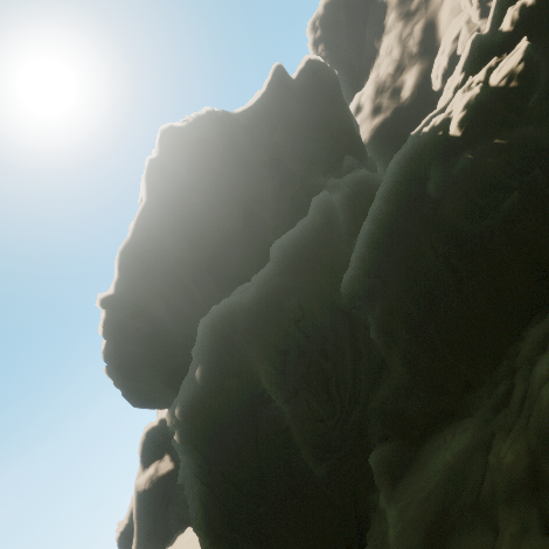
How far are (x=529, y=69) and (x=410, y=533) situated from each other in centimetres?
1877

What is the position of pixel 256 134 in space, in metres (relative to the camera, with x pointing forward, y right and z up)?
(44.56, -1.91, 15.89)

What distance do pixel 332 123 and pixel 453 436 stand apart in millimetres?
42062

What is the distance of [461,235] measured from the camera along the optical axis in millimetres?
16910

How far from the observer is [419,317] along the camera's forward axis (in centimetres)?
1758

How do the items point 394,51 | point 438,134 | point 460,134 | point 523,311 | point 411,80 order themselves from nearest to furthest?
1. point 523,311
2. point 460,134
3. point 438,134
4. point 411,80
5. point 394,51

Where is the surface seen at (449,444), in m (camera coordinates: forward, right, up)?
(14.85, 7.45, -7.25)

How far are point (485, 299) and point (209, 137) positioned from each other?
122 ft

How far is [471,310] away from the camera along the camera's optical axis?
16.4m

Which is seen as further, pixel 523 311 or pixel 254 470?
pixel 254 470

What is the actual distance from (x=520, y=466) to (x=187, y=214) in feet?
115

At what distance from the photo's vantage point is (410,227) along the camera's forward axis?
60.5ft

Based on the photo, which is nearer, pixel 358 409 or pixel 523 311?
pixel 523 311

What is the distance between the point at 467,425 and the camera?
1461 centimetres

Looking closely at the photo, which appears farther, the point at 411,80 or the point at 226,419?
the point at 411,80

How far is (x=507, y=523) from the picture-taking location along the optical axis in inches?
416

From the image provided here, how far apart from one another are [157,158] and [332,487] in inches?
1444

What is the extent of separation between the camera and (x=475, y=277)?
1648 centimetres

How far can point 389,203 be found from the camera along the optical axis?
1870cm

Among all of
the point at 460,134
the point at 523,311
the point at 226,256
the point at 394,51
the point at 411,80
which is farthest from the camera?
the point at 394,51

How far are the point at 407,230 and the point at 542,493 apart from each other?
39.7ft

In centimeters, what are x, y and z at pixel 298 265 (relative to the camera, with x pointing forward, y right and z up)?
(2431, 161, 53)

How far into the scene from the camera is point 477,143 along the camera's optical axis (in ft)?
52.3
